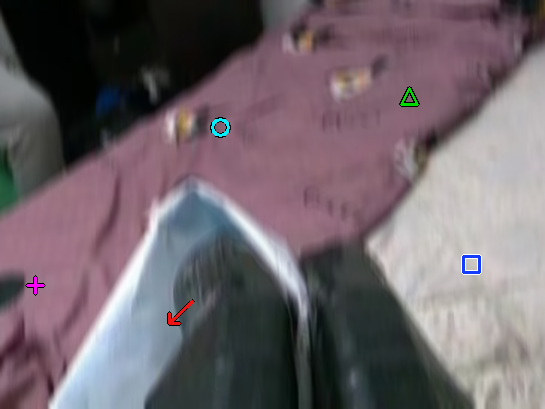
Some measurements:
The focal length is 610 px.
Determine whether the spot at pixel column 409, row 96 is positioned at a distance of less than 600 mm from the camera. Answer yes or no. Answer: no
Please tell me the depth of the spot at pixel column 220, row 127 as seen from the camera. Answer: 1110 mm
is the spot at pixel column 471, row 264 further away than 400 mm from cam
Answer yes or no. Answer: yes
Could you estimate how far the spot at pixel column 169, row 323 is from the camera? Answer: 97 mm
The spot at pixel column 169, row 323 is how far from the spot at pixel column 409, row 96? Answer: 964 mm
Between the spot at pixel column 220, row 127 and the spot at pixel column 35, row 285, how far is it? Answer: 460 mm
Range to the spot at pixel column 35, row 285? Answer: 797 mm
